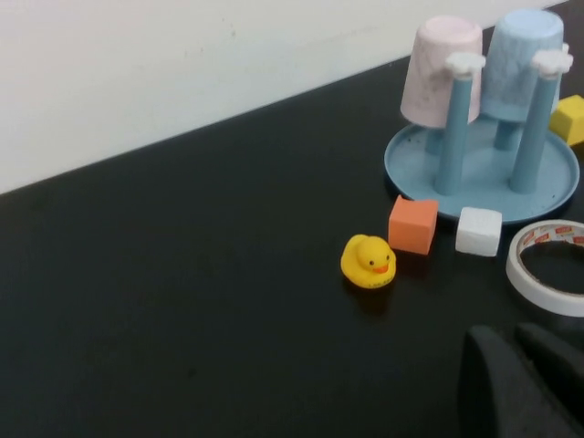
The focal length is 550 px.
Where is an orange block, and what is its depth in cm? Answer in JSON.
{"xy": [412, 218], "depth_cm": 49.0}
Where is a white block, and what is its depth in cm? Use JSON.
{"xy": [479, 224], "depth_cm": 49.0}
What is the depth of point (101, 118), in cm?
63.6
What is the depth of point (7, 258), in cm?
52.5
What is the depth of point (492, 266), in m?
0.483
